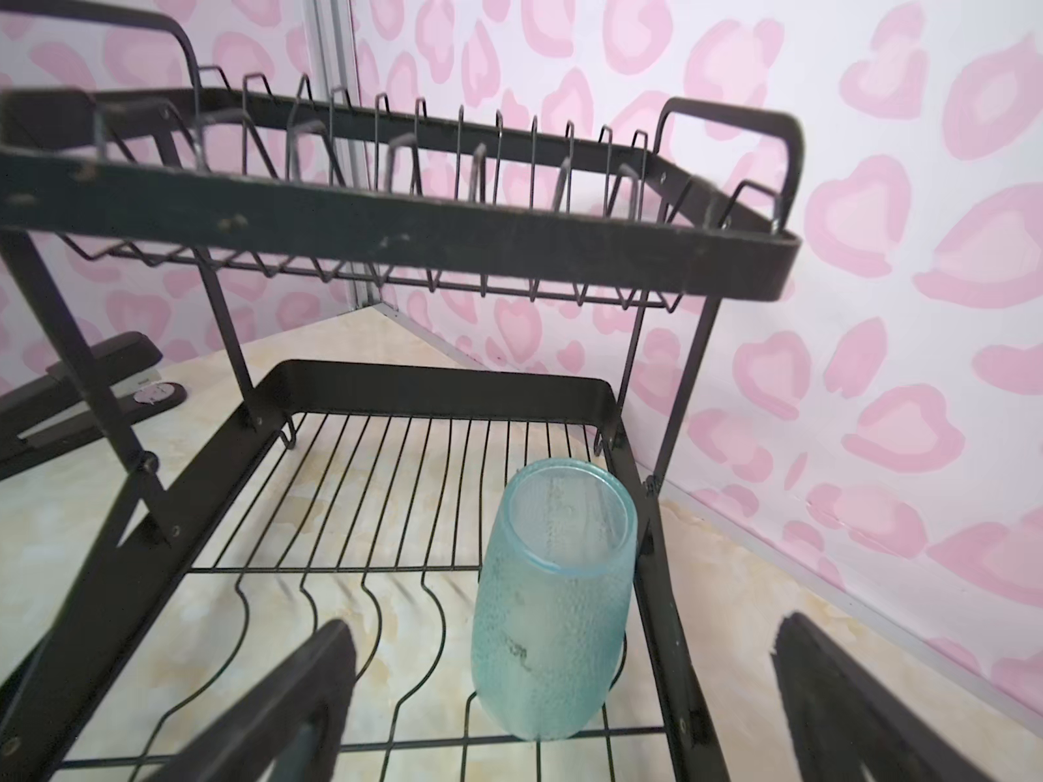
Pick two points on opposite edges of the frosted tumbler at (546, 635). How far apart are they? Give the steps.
Physical span ≈ 12.9 cm
Edge pixels: (528, 739), (577, 461)
Span in the image = sqrt((577 - 528)^2 + (739 - 461)^2) = 282 px
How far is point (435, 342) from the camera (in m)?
0.577
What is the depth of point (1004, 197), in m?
0.231
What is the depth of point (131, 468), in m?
0.211
